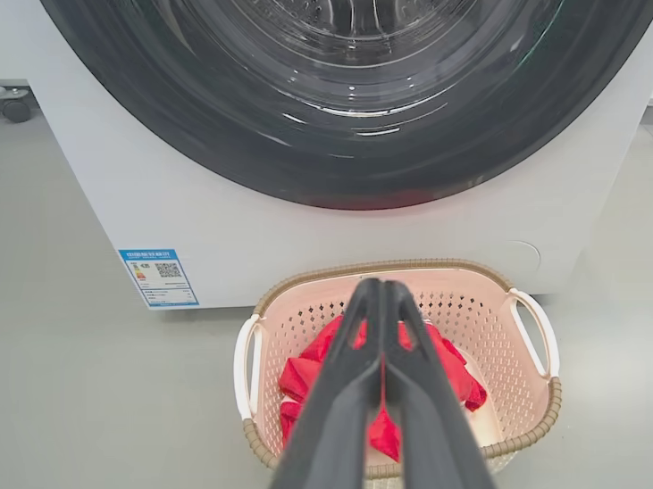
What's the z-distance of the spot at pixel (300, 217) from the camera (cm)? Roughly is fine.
About 49 cm from the camera.

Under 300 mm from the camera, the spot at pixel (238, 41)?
no

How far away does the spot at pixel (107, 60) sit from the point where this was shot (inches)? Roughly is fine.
It's roughly 14 in from the lens.

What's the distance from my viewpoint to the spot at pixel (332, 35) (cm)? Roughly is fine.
40 cm from the camera.

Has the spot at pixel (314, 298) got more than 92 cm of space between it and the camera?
no

